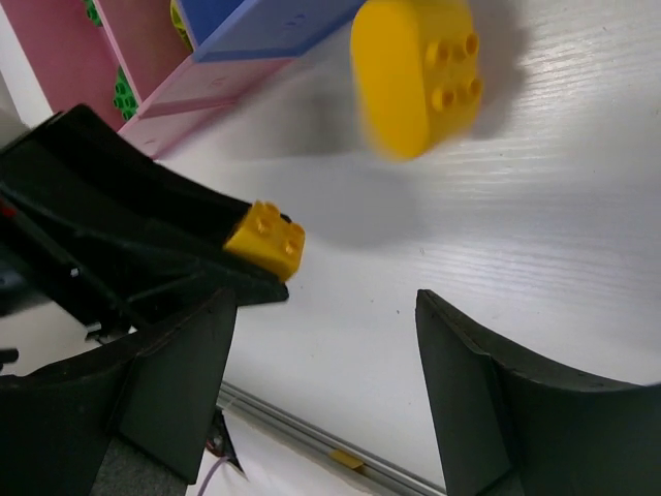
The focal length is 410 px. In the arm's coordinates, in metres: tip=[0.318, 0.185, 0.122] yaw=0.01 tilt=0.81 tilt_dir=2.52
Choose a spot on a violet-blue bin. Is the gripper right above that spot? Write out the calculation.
Violet-blue bin: pixel (280, 31)
Spot straight below the gripper: (453, 219)
Error right in the picture ≈ -0.082 m
Error up in the picture ≈ 0.093 m
Picture right, in the arm's axes = (cos(yaw), sin(yaw)) = (cos(0.01), sin(0.01)) = (1.000, 0.010)
Picture up, in the arm's axes = (-sin(yaw), cos(yaw)) = (-0.010, 1.000)
Move = error right * picture right + error up * picture up = -0.082 * (1.000, 0.010) + 0.093 * (-0.010, 1.000) = (-0.083, 0.092) m
New position = tip + move = (0.318, 0.185) + (-0.083, 0.092) = (0.235, 0.277) m
Length of the move = sqrt((-0.083)^2 + 0.092^2) = 0.124 m
Lined up (within 0.02 m)? 0.124 >= 0.02, so no
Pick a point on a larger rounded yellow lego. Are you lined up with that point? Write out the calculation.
Larger rounded yellow lego: pixel (418, 75)
Spot straight below the gripper: (453, 219)
Error right in the picture ≈ 0.003 m
Error up in the picture ≈ 0.074 m
Picture right, in the arm's axes = (cos(yaw), sin(yaw)) = (cos(0.01), sin(0.01)) = (1.000, 0.010)
Picture up, in the arm's axes = (-sin(yaw), cos(yaw)) = (-0.010, 1.000)
Move = error right * picture right + error up * picture up = 0.003 * (1.000, 0.010) + 0.074 * (-0.010, 1.000) = (0.002, 0.074) m
New position = tip + move = (0.318, 0.185) + (0.002, 0.074) = (0.320, 0.259) m
Length of the move = sqrt(0.002^2 + 0.074^2) = 0.074 m
Lined up (within 0.02 m)? 0.074 >= 0.02, so no
